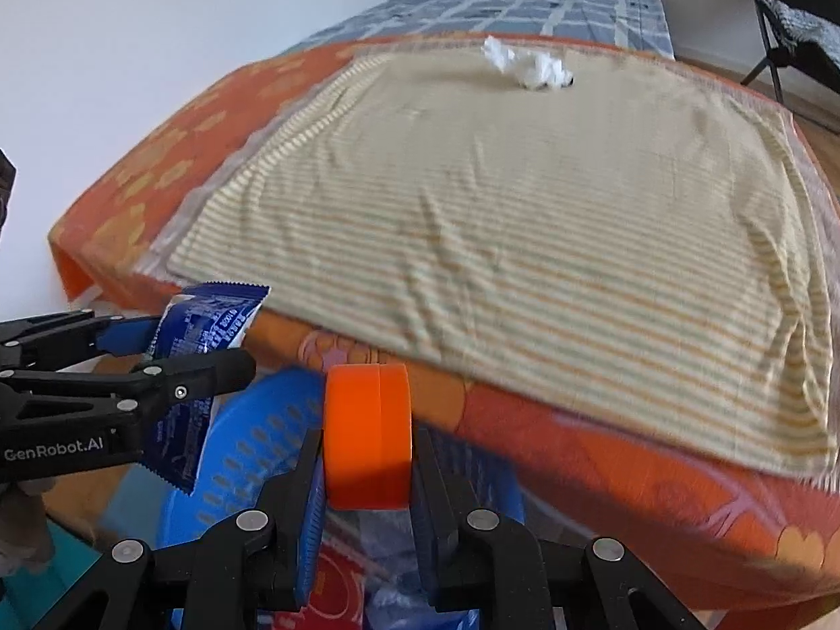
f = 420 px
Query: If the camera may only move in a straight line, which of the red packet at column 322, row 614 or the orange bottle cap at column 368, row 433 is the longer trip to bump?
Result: the red packet
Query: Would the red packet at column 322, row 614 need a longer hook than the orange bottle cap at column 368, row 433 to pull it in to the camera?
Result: yes
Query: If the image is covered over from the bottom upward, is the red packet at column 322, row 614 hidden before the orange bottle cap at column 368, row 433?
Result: yes
